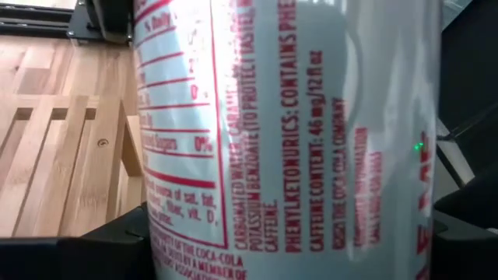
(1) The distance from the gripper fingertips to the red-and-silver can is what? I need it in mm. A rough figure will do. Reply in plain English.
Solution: Distance is 68 mm.
